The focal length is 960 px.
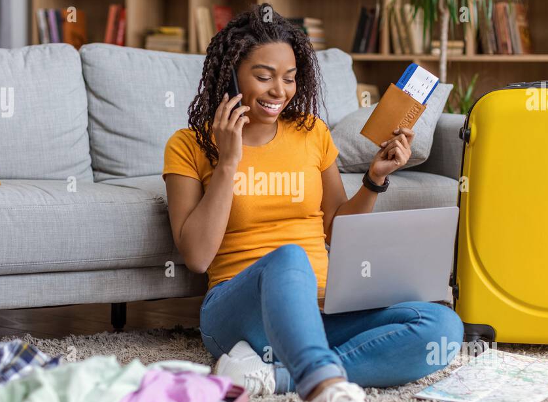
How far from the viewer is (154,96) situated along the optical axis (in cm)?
271

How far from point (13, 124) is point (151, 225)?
589 millimetres

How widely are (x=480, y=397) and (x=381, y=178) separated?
0.48 m

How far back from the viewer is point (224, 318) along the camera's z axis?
1.80m

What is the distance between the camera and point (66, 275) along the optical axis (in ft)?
7.03

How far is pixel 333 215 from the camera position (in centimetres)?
205

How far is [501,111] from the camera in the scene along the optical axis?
6.97 feet

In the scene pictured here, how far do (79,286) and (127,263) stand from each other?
0.12 meters

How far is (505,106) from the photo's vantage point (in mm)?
2123

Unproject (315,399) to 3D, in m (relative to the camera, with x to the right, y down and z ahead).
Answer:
(0.06, 0.30, 1.44)

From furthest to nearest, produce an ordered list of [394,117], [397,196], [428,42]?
[428,42], [397,196], [394,117]

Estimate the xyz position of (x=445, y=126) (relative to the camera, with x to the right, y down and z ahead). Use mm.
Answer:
(503, -220, 2829)

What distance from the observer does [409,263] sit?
183cm

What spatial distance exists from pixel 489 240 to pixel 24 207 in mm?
1025

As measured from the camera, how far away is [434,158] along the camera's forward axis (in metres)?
2.85

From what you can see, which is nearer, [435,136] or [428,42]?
[435,136]

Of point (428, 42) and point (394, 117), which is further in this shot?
point (428, 42)

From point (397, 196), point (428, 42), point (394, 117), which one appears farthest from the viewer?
point (428, 42)

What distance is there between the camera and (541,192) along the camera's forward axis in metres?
2.11

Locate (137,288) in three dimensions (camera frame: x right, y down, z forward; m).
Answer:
(-0.31, 0.20, 2.21)

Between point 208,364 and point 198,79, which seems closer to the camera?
point 208,364

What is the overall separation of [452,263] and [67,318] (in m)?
1.09

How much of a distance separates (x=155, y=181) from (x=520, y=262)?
37.0 inches
